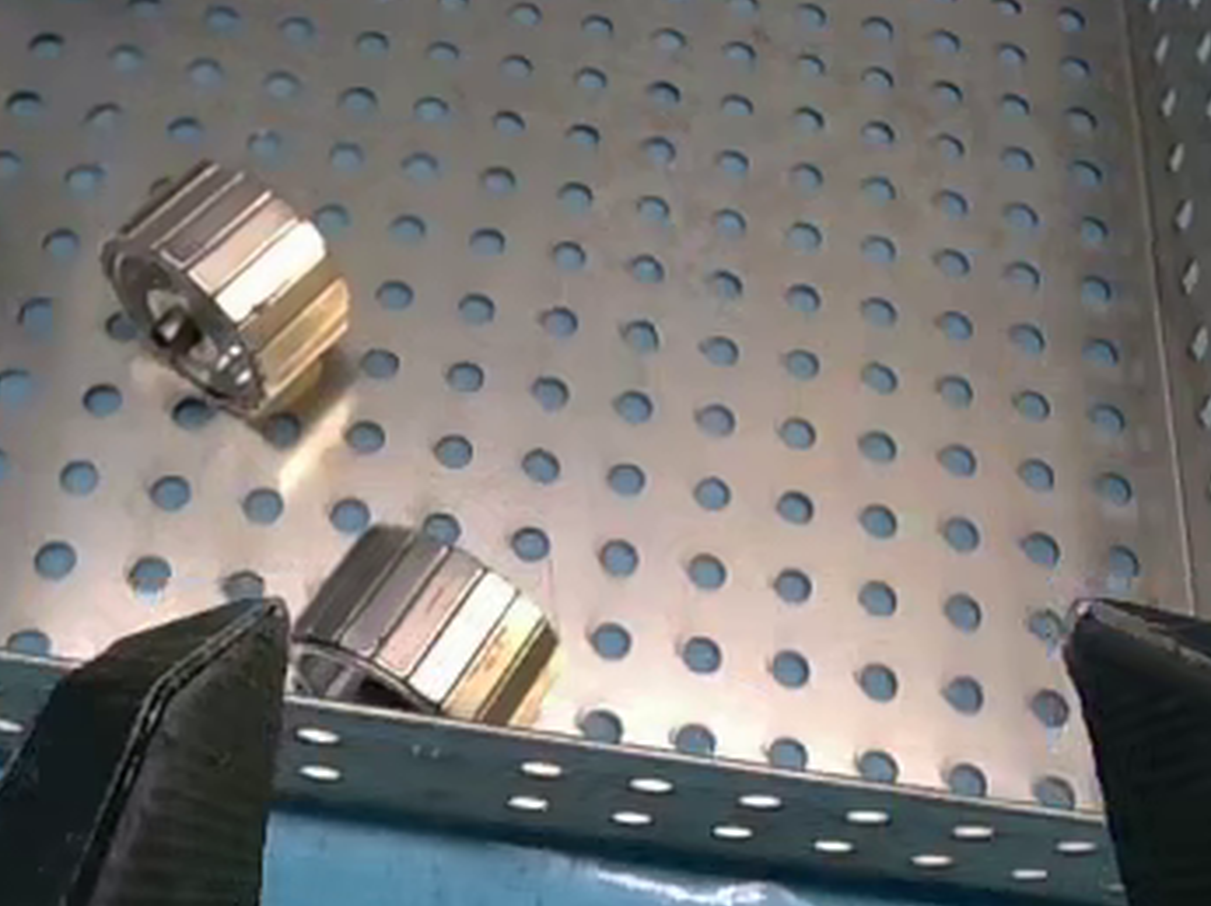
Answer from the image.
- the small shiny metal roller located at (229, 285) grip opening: 3.5 centimeters
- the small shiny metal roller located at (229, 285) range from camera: 19.8 centimeters
